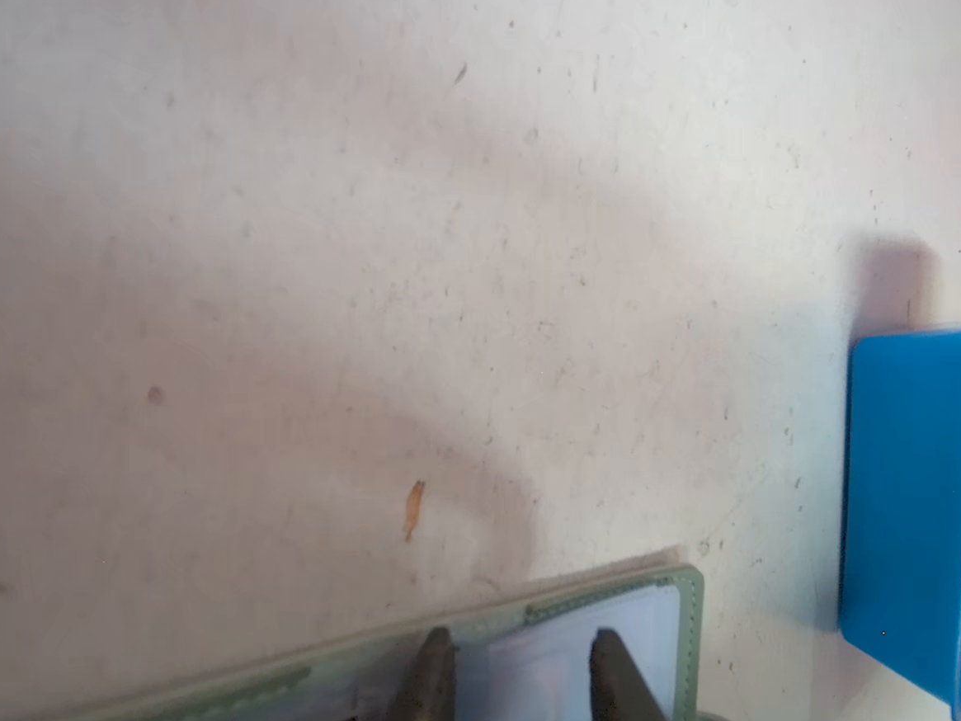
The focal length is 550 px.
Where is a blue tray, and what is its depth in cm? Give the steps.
Location: (907, 481)
Opposite edges: (917, 685), (946, 329)
Span in the image = √((946 - 917)² + (685 - 329)²) = 357 px
Actual span ≈ 11.6 cm
Distance from the camera = focal length × actual span / span in the image = 550 × 11.6 / 357 = 17.9 cm
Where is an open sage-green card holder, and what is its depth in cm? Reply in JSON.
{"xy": [691, 609], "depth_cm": 15.0}
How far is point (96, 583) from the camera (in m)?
0.070
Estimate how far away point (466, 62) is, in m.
0.097
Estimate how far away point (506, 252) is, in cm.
10.5
